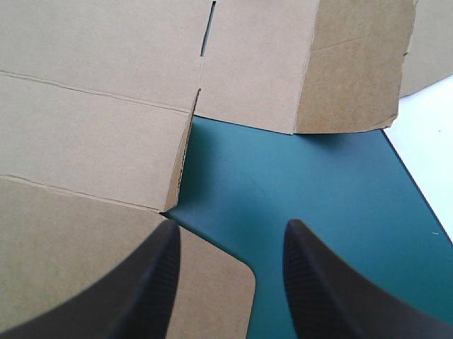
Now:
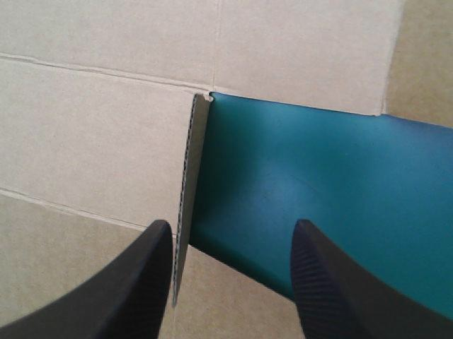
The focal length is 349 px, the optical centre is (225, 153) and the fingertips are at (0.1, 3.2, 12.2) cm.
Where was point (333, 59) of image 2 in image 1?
[267, 100]
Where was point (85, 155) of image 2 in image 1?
[90, 151]
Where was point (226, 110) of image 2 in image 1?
[200, 126]
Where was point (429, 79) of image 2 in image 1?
[318, 111]
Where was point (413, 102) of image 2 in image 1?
[310, 123]
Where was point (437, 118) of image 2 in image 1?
[322, 129]
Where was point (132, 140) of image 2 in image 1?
[131, 143]
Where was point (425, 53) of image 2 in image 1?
[316, 98]
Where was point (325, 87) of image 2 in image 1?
[262, 116]
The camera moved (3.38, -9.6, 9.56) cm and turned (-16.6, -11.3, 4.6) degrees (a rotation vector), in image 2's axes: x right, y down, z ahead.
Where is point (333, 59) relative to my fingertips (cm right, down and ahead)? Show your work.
Match in image 1: (267, 100)
Lens distortion: small
With the camera's turn undone = (267, 100) rotated by (16.6, 11.3, -4.6) degrees = (338, -24)
Shift in y = -24 - 59 = -83 px
Pixels from centre = -24 - 153 = -177 px
Depth = (focal length * move down - pixels from centre * move ahead) / shift = (349 * (-9.6) - (-177) * 9.56) / (-83) = (-3350.4 - (-1692.12)) / (-83) = -1658.28 / (-83) = 20.0 cm
Right of the camera = (x - centre x) * depth / focal length = (333 - 225) * 20.0 / 349 = 6.2 cm
Down from the camera = (y - centre y) * depth / focal length = (59 - 153) * 20.0 / 349 = -5.4 cm
From the fingertips = (right, down, depth) - fingertips = (6.2, -5.4, 20.0) - (0.1, 3.2, 12.2) = (6.1, -8.6, 7.8) cm
Between the fingers? no
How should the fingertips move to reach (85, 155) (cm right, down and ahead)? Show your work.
Match in image 1: (90, 151)
Lens distortion: small
With the camera's turn undone = (90, 151) rotated by (16.6, 11.3, -4.6) degrees = (157, 58)
Shift in y = 58 - 155 = -97 px
Pixels from centre = 58 - 153 = -95 px
Depth = (focal length * move down - pixels from centre * move ahead) / shift = (349 * (-9.6) - (-95) * 9.56) / (-97) = (-3350.4 - (-908.2)) / (-97) = -2442.2 / (-97) = 25.2 cm
Right of the camera = (x - centre x) * depth / focal length = (85 - 225) * 25.2 / 349 = -10.1 cm
Down from the camera = (y - centre y) * depth / focal length = (155 - 153) * 25.2 / 349 = 0.1 cm
From the fingertips = (right, down, depth) - fingertips = (-10.1, 0.1, 25.2) - (0.1, 3.2, 12.2) = (-10.2, -3.1, 13.0) cm
Between the fingers? no
